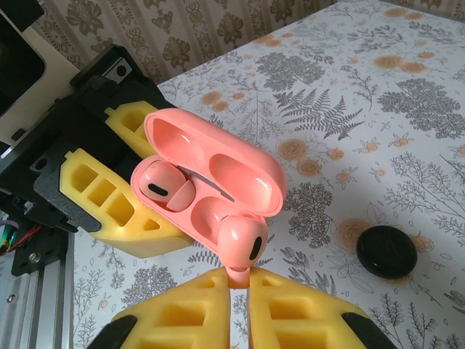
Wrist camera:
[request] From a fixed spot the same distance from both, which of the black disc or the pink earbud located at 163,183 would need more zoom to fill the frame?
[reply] the pink earbud
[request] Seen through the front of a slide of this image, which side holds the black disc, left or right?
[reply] right
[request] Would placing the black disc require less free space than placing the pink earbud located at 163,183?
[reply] no
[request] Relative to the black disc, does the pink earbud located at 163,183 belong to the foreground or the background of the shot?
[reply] the foreground
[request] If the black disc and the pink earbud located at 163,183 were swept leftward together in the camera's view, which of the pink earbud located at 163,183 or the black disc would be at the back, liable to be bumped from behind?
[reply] the black disc
